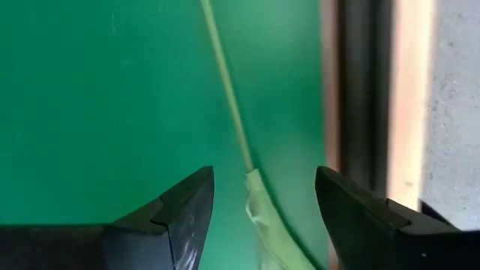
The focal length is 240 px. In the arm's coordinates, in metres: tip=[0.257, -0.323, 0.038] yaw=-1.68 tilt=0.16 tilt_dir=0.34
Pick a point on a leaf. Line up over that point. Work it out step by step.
Leaf: at (259, 218)
Going straight down, the gripper lands at: (265, 157)
Offset right in the picture ~ -0.003 m
Offset up in the picture ~ -0.039 m
Picture right, in the arm's axes = (cos(yaw), sin(yaw)) = (cos(-1.68), sin(-1.68)) = (-0.109, -0.994)
Picture up, in the arm's axes = (-sin(yaw), cos(yaw)) = (0.994, -0.109)
Move = offset right * picture right + offset up * picture up = -0.003 * (-0.109, -0.994) + (-0.039) * (0.994, -0.109) = (-0.038, 0.007) m
New position = tip + move = (0.257, -0.323) + (-0.038, 0.007) = (0.219, -0.316) m
Distance to move = sqrt((-0.038)**2 + 0.007**2) = 0.039 m
Lined up before moving (within 0.02 m)? 0.039 >= 0.02, so no
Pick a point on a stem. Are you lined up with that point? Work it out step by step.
Stem: at (237, 123)
Going straight down, the gripper lands at: (265, 157)
Offset right in the picture ~ -0.016 m
Offset up in the picture ~ 0.019 m
Picture right, in the arm's axes = (cos(yaw), sin(yaw)) = (cos(-1.68), sin(-1.68)) = (-0.109, -0.994)
Picture up, in the arm's axes = (-sin(yaw), cos(yaw)) = (0.994, -0.109)
Move = offset right * picture right + offset up * picture up = -0.016 * (-0.109, -0.994) + 0.019 * (0.994, -0.109) = (0.021, 0.014) m
New position = tip + move = (0.257, -0.323) + (0.021, 0.014) = (0.278, -0.309) m
Distance to move = sqrt(0.021**2 + 0.014**2) = 0.025 m
Lined up (within 0.02 m)? 0.025 >= 0.02, so no
